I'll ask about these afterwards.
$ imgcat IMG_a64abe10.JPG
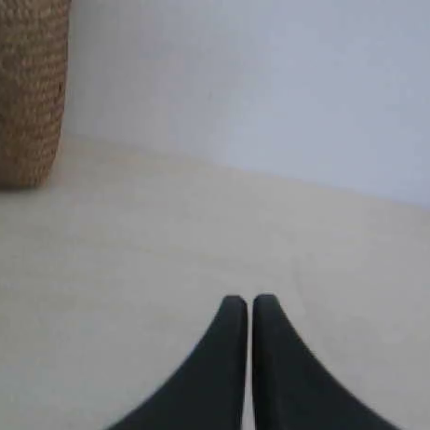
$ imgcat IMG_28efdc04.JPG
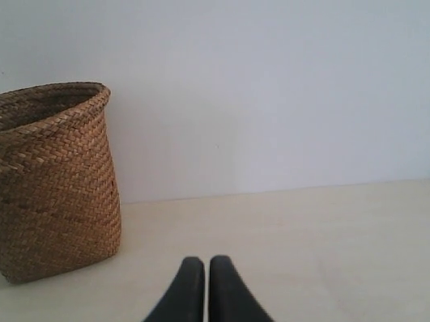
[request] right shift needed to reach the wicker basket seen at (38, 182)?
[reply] no
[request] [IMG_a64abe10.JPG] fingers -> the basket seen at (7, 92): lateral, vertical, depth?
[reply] 24 cm to the left, then 2 cm up, then 36 cm forward
